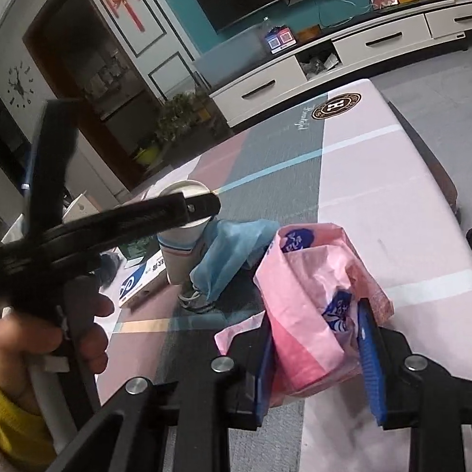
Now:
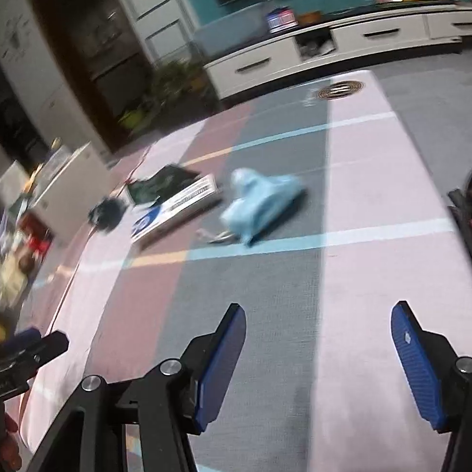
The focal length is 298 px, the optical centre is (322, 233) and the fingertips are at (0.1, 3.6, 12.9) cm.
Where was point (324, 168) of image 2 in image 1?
[317, 207]
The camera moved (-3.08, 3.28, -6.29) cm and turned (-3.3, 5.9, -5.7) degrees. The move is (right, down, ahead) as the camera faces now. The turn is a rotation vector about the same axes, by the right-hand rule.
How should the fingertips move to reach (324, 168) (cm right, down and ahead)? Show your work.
Match in image 1: (317, 207)
Lens distortion: small
Corrected for the turn = (317, 207) rotated by (3.3, -5.9, 5.7) degrees = (290, 187)
Shift in x = 290 - 324 = -34 px
Pixels from centre = 290 - 322 = -32 px
Depth = (focal length * move right - pixels from centre * move ahead) / shift = (298 * (-3.08) - (-32) * (-6.29)) / (-34) = (-917.84 - 201.28) / (-34) = -1119.12 / (-34) = 32.9 cm
Right of the camera = (x - centre x) * depth / focal length = (324 - 322) * 32.9 / 298 = 0.2 cm
Down from the camera = (y - centre y) * depth / focal length = (168 - 233) * 32.9 / 298 = -7.2 cm
From the fingertips = (right, down, depth) - fingertips = (0.2, -7.2, 32.9) - (0.1, 3.6, 12.9) = (0.1, -10.8, 20.0) cm
If I closed now, would that point be between the fingertips? no
